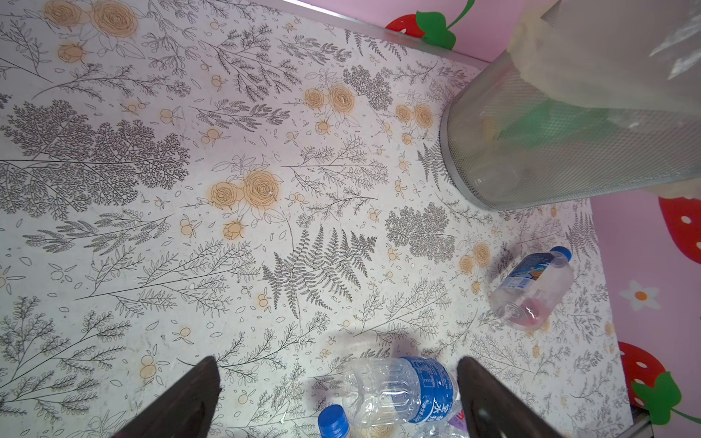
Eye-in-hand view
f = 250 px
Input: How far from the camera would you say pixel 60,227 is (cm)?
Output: 22 centimeters
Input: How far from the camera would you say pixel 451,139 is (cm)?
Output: 38 centimeters
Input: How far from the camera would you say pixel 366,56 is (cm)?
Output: 37 centimeters
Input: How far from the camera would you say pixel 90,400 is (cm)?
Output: 22 centimeters
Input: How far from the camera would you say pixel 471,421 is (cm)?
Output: 8 centimeters
